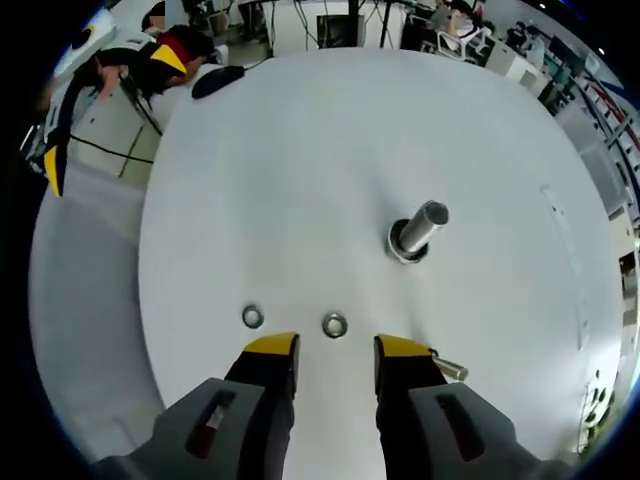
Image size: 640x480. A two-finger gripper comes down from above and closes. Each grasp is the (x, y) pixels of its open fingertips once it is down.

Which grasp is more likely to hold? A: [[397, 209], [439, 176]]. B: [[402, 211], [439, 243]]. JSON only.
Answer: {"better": "B", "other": "slips"}

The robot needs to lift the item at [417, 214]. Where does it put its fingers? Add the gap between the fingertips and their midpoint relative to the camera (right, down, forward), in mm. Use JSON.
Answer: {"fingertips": [[397, 204], [440, 260]], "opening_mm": 51, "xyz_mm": [64, -9, 140]}

